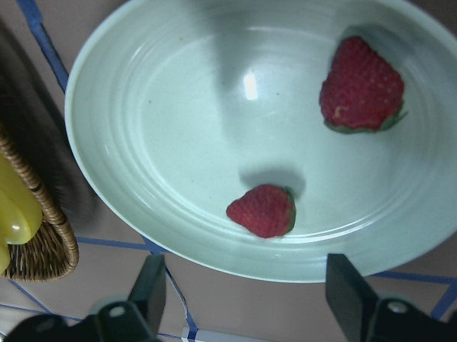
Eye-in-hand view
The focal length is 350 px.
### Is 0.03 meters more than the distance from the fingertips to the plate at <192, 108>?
No.

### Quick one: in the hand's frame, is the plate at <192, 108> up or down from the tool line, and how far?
Up 0.069 meters.

